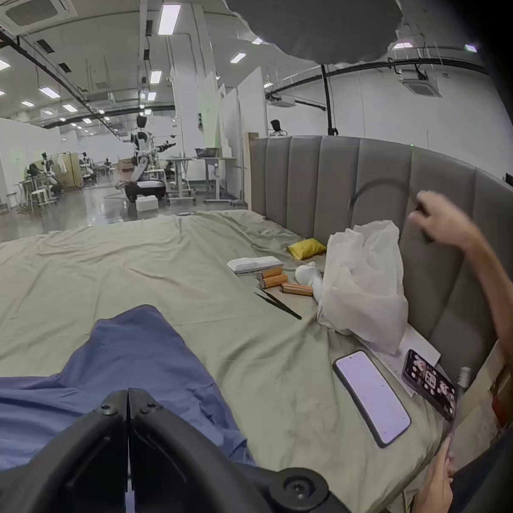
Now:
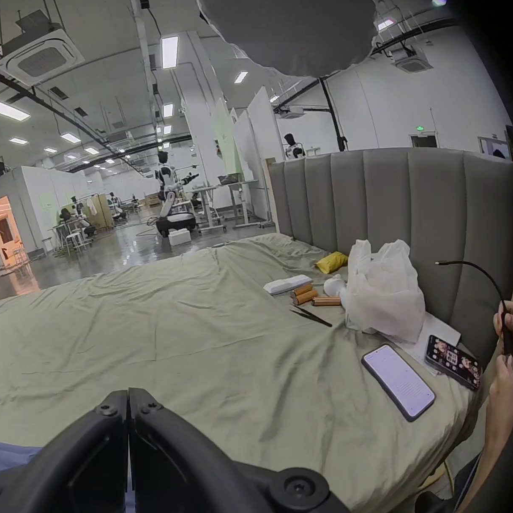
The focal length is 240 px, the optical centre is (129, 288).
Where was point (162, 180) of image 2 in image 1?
[136, 144]
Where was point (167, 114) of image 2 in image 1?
[153, 80]
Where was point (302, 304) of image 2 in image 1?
[269, 288]
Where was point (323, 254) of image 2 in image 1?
[297, 238]
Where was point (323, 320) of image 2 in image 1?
[291, 311]
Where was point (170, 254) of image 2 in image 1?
[134, 219]
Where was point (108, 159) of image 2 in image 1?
[86, 119]
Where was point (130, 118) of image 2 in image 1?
[115, 81]
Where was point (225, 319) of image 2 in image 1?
[180, 294]
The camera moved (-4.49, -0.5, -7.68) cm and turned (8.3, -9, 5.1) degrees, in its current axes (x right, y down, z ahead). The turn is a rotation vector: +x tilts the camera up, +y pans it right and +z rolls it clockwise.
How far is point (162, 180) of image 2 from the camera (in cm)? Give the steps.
Match in image 1: (136, 144)
Lens distortion: too large to triangulate
Depth by eye ≈ 389.3 cm
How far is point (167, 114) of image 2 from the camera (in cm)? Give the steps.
Match in image 1: (153, 80)
Lens distortion: too large to triangulate
Depth by eye ≈ 581.4 cm
